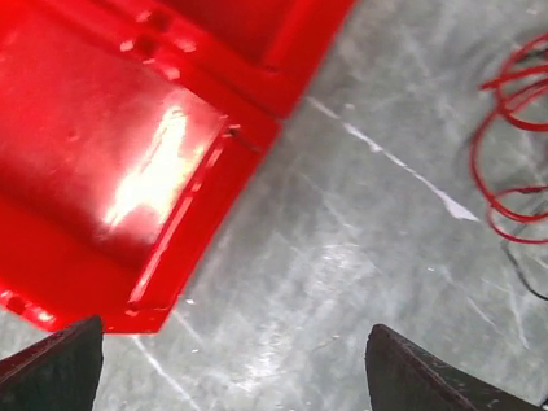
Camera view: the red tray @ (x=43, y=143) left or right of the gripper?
left
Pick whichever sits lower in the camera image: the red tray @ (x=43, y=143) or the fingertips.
the fingertips
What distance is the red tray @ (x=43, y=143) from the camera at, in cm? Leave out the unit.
26.1
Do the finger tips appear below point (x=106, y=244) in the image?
yes
